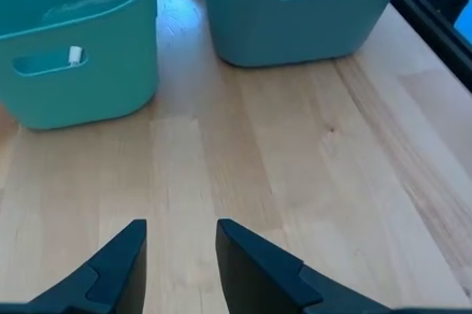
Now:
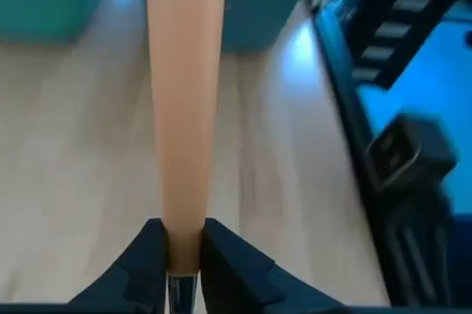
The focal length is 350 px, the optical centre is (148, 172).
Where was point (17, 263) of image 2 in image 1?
out of view
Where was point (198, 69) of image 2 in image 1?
moved
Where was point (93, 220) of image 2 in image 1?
out of view
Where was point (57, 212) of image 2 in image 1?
out of view
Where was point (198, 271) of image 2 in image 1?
on the gripper
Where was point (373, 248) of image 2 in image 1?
out of view
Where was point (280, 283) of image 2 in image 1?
on the gripper
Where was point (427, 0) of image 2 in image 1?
out of view
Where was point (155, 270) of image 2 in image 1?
on the gripper
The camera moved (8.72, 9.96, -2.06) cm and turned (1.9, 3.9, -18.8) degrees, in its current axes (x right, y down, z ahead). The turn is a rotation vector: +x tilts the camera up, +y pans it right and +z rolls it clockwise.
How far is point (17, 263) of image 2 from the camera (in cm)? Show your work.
Same point in image 1: out of view, so can't triangulate
Depth by eye: about 21.7 cm
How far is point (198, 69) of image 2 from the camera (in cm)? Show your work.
Same point in image 1: it moved, so can't triangulate
Depth by eye: about 7.0 cm
